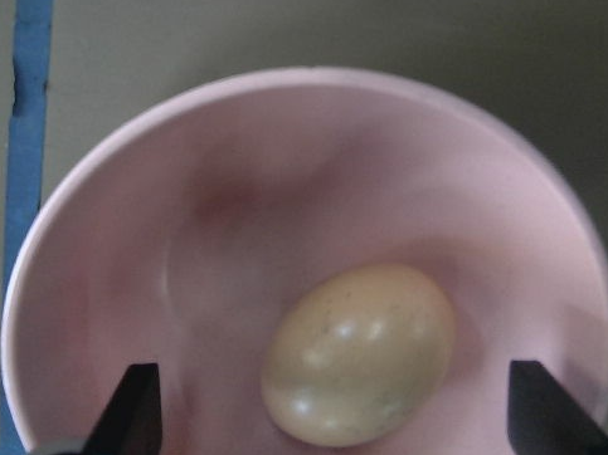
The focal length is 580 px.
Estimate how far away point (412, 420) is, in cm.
17.1
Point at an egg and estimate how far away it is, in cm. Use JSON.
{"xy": [361, 348], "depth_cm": 15.3}
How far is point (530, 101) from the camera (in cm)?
16.8
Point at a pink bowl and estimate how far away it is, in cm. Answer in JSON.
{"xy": [263, 184], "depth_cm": 16.1}
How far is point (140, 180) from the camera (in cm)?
13.2
